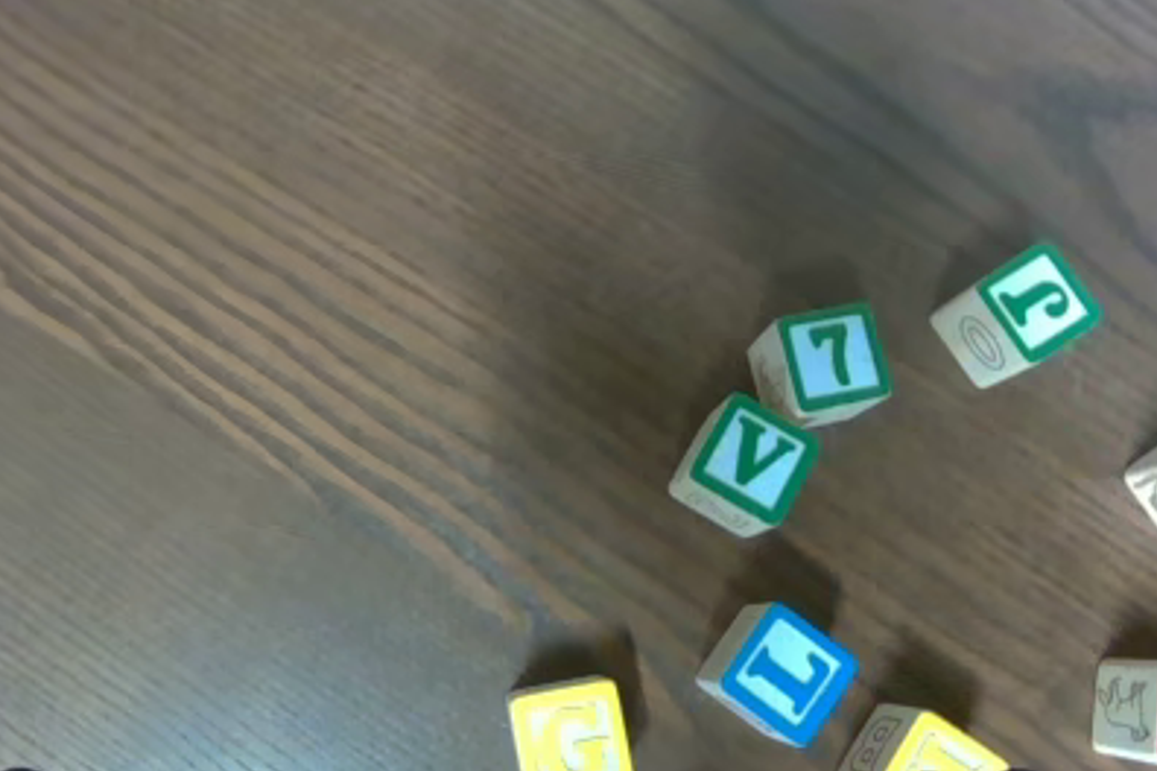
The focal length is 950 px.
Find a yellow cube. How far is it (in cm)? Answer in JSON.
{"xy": [565, 714], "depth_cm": 26.3}
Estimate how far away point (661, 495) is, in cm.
30.4
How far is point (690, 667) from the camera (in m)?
0.296
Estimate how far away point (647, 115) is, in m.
0.323
